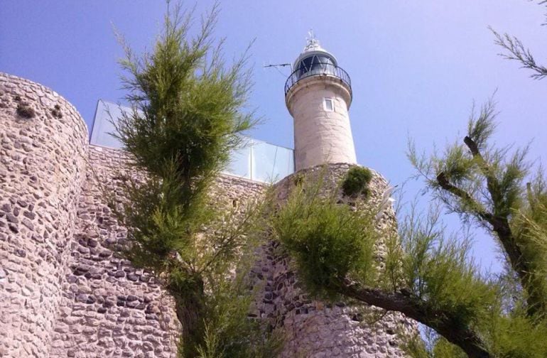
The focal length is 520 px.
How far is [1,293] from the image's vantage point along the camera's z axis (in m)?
5.52

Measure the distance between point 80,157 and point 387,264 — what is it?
4.87 m

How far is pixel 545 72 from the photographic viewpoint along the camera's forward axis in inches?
145

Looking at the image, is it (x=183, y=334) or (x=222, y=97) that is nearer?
(x=183, y=334)

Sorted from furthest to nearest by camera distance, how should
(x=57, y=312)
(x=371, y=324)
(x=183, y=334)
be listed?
(x=57, y=312) → (x=371, y=324) → (x=183, y=334)

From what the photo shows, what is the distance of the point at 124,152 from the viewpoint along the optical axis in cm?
492

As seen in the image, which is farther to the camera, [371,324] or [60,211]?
[60,211]

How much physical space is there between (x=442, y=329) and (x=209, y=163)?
2.47 meters

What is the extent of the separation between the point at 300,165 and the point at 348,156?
0.98 metres

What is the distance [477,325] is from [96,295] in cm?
472

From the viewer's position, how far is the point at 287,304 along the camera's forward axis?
24.4 ft

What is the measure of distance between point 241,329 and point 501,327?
208 centimetres

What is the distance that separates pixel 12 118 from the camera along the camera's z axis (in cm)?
664

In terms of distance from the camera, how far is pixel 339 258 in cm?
447

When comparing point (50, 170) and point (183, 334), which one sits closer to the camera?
point (183, 334)

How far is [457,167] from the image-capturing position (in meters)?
6.29

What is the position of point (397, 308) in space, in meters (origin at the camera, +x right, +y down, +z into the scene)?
(1.06, 1.11, 4.46)

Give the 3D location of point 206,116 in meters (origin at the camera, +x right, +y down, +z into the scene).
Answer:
(-0.61, -0.56, 4.70)

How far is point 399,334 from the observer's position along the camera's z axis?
545 centimetres

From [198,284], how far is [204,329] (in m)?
0.42

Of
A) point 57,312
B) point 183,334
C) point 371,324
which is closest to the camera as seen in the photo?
point 183,334

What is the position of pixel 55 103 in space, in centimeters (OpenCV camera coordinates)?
(-299, -104, 712)

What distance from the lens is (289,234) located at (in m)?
4.60
